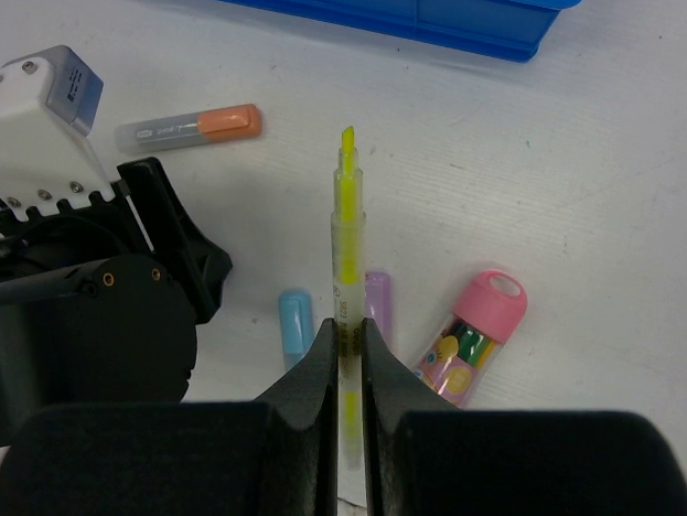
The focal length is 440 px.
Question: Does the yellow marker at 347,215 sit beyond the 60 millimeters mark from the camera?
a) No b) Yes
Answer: b

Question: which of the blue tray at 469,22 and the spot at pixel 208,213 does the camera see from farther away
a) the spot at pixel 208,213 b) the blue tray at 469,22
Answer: a

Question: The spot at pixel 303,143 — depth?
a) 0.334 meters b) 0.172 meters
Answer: a

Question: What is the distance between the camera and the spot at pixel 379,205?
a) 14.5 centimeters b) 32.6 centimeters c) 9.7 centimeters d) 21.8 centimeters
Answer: b

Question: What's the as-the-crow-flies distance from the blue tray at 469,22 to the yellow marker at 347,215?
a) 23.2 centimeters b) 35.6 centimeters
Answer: a

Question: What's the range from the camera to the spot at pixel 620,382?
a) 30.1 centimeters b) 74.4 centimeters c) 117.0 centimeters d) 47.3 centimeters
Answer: a

